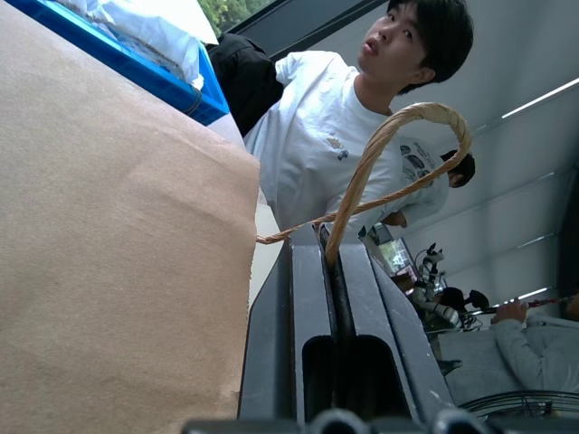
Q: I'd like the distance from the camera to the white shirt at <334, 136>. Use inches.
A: Depth: 33.6 in.
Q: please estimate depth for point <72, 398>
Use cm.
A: That's 11.3 cm.
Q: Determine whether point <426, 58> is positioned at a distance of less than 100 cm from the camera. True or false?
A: True
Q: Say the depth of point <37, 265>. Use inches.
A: The depth is 4.8 in.
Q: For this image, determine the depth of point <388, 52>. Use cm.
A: It's roughly 77.7 cm from the lens.
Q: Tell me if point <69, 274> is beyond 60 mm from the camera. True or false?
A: True
